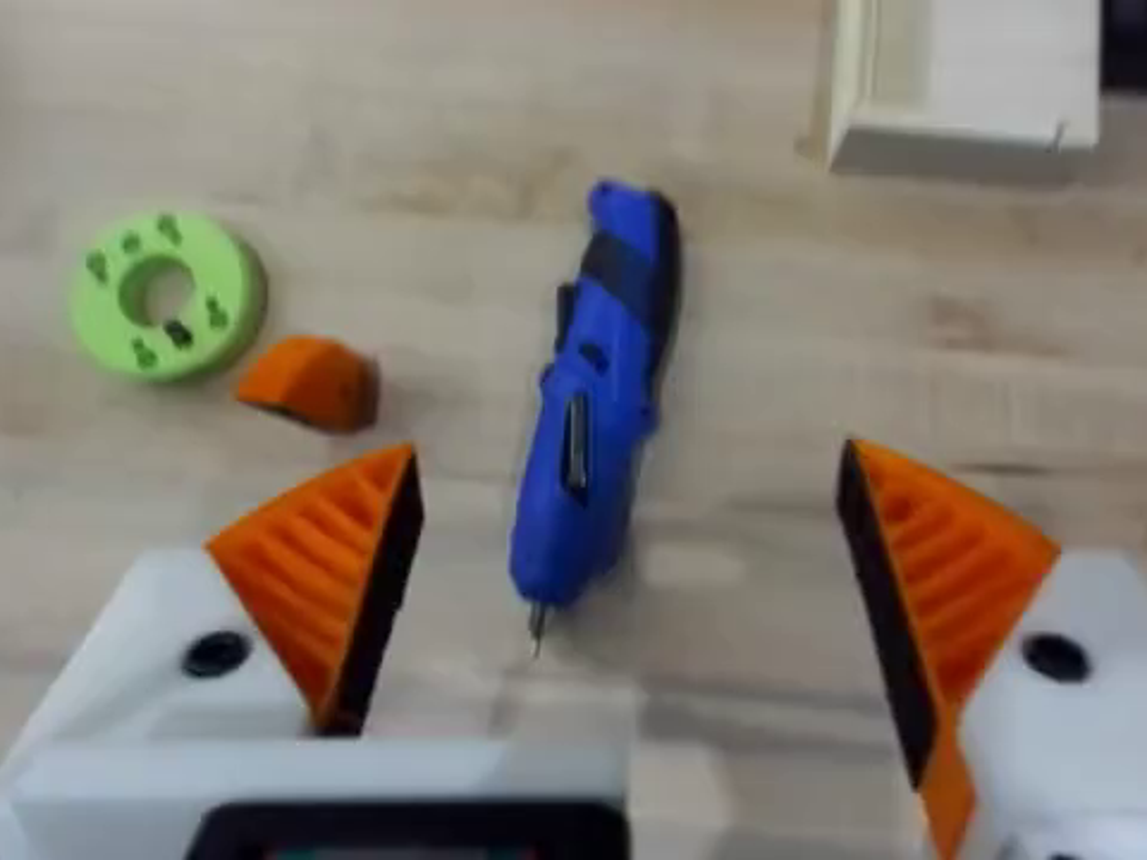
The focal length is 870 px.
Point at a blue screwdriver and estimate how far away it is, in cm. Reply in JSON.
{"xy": [598, 383], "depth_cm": 38.9}
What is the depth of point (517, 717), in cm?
40.8
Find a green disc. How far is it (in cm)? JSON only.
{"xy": [158, 349], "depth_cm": 41.8}
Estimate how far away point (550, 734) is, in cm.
40.6
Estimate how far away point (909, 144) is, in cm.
41.2
